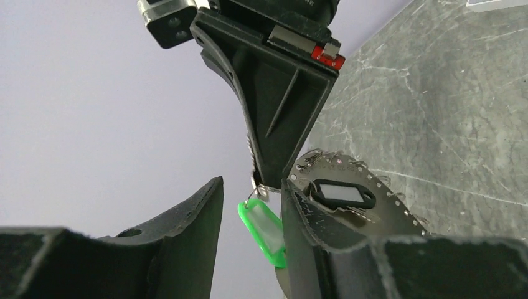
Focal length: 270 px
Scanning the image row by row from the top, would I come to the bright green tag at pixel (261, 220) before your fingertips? No.
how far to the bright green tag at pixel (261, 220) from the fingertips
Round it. Close to 0.03 m.
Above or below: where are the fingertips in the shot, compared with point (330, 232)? The fingertips appear above point (330, 232) in the shot.
